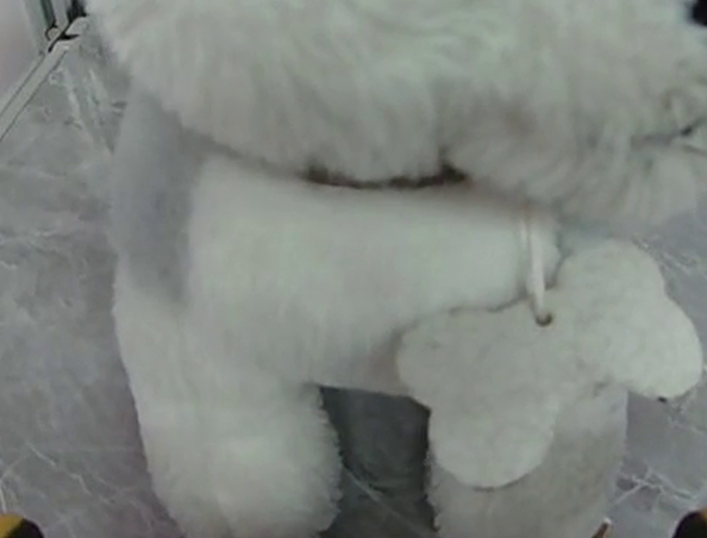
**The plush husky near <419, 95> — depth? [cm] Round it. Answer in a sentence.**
The plush husky near <419, 95> appears at a camera distance of 8 cm.

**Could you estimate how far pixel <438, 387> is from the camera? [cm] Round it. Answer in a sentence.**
Looking through the camera, pixel <438, 387> is about 12 cm away.

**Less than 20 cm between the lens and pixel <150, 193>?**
yes

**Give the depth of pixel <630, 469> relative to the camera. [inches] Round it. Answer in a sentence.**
Pixel <630, 469> sits 8 in from the camera.

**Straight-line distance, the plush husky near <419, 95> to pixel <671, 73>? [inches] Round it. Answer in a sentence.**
The vector from the plush husky near <419, 95> to pixel <671, 73> has a length of 1 in.

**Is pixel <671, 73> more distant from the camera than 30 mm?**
yes

